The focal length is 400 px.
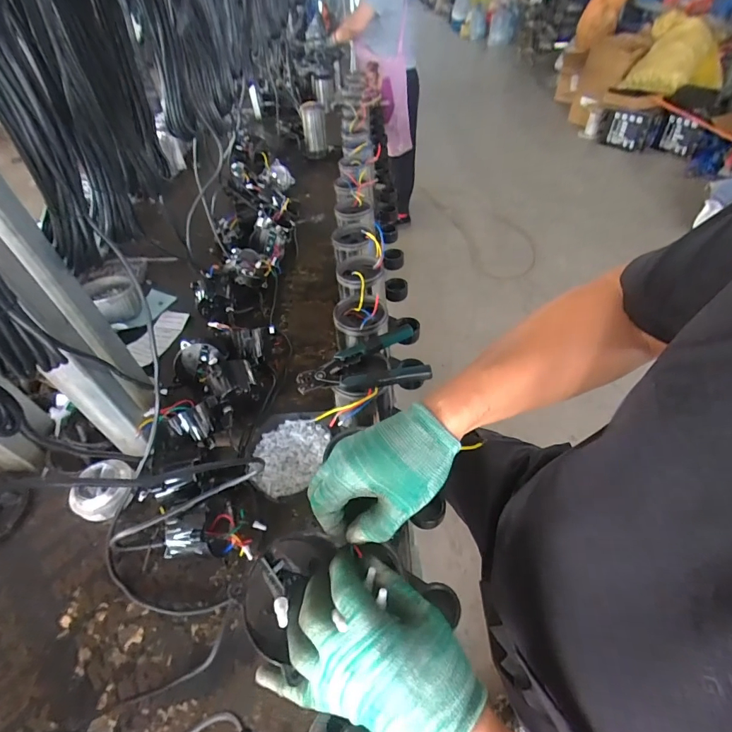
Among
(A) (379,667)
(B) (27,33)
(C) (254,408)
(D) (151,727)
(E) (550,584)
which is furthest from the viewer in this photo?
(C) (254,408)

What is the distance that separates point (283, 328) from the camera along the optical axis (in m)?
0.90

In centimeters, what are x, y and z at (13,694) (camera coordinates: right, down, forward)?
(-43.5, 40.5, 49.0)

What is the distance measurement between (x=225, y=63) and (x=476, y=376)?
1129mm

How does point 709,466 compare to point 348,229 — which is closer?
point 709,466

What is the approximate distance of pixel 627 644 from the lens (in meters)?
0.24

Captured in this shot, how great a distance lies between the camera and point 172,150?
1.51 meters

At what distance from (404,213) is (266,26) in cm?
117.5

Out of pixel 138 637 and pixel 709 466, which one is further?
pixel 138 637

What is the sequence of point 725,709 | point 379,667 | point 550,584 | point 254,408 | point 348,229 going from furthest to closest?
point 348,229 → point 254,408 → point 550,584 → point 379,667 → point 725,709

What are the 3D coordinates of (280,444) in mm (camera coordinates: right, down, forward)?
(-144, 134, 674)

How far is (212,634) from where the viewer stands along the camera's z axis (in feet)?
1.73

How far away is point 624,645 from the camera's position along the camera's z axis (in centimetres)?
24.1

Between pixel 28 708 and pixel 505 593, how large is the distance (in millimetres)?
587

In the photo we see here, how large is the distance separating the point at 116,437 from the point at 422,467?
0.54 metres

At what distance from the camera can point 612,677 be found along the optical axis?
0.25 m

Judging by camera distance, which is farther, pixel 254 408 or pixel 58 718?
pixel 254 408

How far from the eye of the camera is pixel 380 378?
534 millimetres

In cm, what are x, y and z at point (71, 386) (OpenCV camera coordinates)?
(-39.1, 2.8, 52.7)

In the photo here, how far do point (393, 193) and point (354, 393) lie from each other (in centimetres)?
93.8

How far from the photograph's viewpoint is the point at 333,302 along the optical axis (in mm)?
981

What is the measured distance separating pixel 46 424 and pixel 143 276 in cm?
50.6

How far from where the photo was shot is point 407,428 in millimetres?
326
